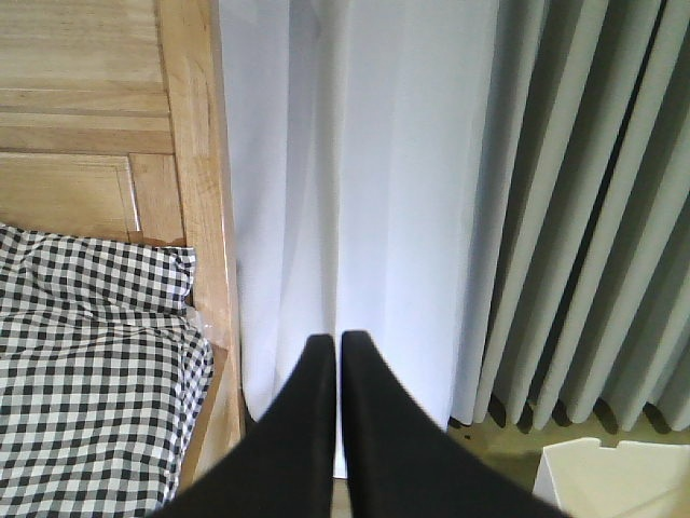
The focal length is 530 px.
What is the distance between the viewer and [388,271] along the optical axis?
93.3cm

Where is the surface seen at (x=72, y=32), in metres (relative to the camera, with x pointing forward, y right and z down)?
(0.677, -0.326, -0.257)

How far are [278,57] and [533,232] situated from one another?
0.57 meters

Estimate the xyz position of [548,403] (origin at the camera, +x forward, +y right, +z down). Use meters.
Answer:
(1.222, 0.486, 0.375)

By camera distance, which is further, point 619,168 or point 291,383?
point 619,168

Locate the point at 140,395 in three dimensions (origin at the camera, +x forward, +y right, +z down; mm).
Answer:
(634, -226, 186)

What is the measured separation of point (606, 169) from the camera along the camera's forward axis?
96.5 cm

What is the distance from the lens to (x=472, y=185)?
0.86 m

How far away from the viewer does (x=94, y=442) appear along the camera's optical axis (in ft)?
1.92

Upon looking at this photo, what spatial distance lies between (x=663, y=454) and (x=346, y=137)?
1.958 feet

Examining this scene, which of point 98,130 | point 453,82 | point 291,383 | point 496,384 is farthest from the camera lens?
point 496,384

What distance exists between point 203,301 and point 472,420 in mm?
741

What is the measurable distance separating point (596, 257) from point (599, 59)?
0.36 meters

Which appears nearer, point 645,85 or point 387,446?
point 387,446

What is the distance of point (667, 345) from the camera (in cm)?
115.2

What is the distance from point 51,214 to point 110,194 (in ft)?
0.32

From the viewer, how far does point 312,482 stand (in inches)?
2.56

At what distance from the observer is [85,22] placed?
2.204 ft

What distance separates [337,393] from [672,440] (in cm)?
150.9

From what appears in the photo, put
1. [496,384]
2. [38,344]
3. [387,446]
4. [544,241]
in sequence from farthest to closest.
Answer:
[496,384] → [544,241] → [38,344] → [387,446]

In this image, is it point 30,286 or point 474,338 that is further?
point 474,338

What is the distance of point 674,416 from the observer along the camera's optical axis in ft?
4.17

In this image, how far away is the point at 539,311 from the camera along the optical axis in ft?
3.68
